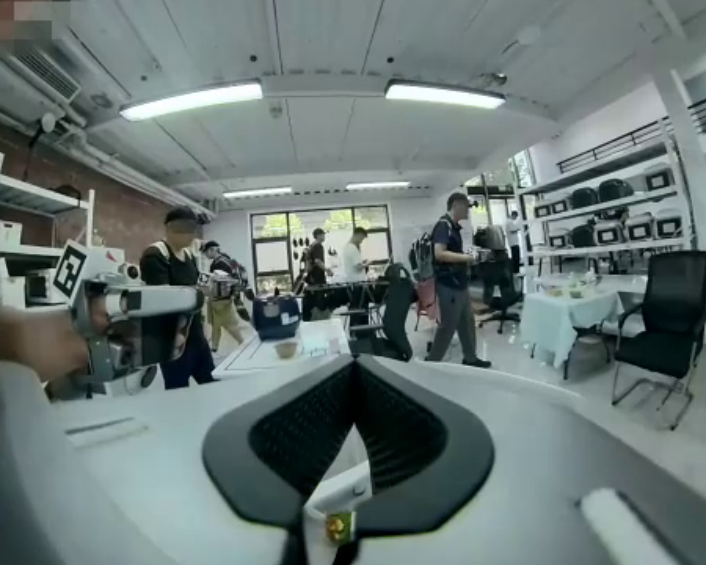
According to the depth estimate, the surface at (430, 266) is 7 feet from the camera.
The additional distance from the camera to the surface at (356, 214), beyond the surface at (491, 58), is 11 feet.
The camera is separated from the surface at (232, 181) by 12 feet.
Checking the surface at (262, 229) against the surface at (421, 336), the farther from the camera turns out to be the surface at (262, 229).
